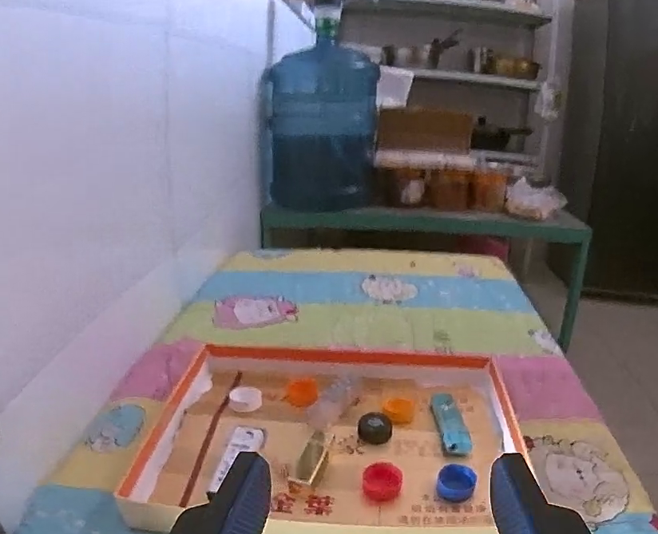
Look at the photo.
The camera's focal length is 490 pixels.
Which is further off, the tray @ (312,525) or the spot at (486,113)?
the spot at (486,113)

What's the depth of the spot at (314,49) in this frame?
110.4 cm

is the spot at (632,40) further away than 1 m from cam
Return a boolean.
true

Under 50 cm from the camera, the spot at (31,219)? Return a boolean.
true

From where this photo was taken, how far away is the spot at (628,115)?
175.9 cm

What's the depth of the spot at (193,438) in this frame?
39.8 cm

